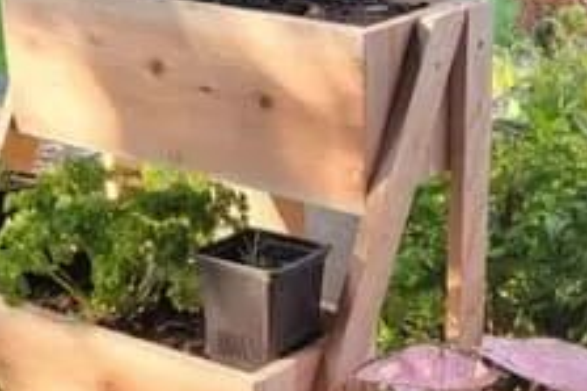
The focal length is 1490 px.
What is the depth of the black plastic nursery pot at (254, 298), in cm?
144.6
